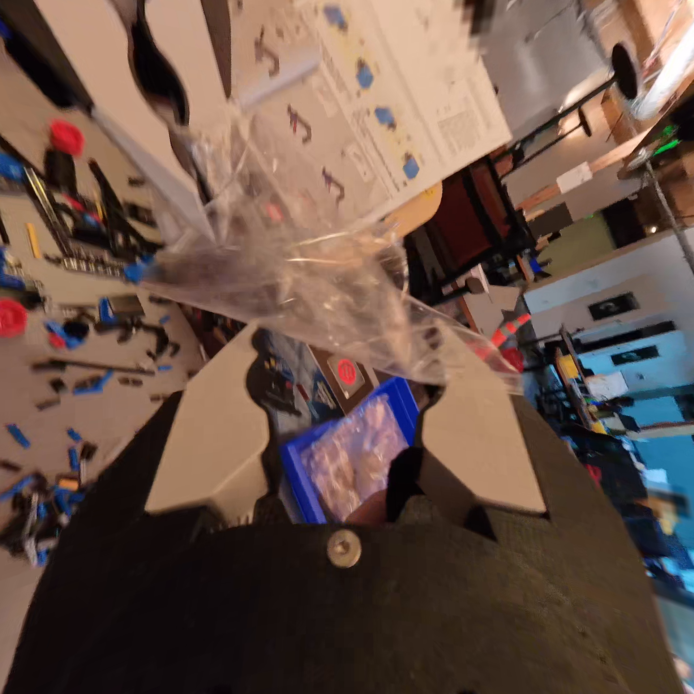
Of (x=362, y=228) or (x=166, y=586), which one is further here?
(x=362, y=228)

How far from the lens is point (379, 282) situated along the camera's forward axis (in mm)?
112

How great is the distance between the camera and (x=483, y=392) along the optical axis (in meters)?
0.088

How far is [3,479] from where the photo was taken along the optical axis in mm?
259

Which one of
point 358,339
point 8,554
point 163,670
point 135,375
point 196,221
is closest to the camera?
point 163,670

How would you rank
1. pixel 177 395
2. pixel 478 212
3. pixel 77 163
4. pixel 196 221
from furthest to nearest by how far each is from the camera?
pixel 478 212 → pixel 77 163 → pixel 196 221 → pixel 177 395

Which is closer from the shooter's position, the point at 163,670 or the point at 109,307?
the point at 163,670

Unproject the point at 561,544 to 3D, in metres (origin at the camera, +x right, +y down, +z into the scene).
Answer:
(0.040, 0.036, 0.054)

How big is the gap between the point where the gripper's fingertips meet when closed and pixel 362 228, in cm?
31.4

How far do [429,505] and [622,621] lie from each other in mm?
31

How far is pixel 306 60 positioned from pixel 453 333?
449 millimetres

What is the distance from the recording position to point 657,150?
15.491 ft

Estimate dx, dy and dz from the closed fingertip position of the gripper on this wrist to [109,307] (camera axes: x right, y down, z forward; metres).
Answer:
(-0.292, -0.034, 0.205)

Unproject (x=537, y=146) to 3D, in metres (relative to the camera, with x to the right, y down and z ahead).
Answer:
(3.069, -3.226, 4.687)

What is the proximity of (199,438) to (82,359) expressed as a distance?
1.182ft

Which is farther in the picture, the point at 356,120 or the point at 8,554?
the point at 356,120

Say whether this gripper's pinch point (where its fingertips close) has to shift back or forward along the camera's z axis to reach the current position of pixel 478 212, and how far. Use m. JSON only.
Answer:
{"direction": "forward", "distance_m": 0.945}

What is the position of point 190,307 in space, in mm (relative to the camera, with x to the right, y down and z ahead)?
(-218, -55, 405)

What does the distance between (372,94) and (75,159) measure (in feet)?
1.333

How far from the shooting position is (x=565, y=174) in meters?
4.997

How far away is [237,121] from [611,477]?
3299mm

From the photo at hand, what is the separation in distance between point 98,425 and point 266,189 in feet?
1.090

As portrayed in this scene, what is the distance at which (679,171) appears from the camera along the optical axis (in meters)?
4.820

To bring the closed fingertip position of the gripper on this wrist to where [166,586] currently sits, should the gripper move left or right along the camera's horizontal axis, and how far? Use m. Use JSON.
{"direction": "left", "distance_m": 0.028}

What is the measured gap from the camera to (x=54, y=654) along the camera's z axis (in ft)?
0.136

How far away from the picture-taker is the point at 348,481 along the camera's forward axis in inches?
18.09

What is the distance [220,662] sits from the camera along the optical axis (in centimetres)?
3.8
